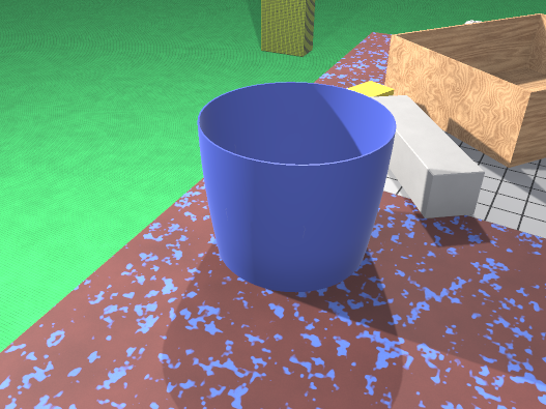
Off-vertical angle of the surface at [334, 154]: 5 deg
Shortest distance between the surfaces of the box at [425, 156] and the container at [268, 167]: 5 centimetres
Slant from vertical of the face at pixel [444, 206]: 0 deg
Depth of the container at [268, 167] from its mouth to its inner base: 11 centimetres
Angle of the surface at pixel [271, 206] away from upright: 3 deg
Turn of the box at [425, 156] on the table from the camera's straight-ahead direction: 10 deg
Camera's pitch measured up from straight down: 56 deg
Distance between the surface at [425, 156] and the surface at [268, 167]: 20 centimetres
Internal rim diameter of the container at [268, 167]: 13 centimetres
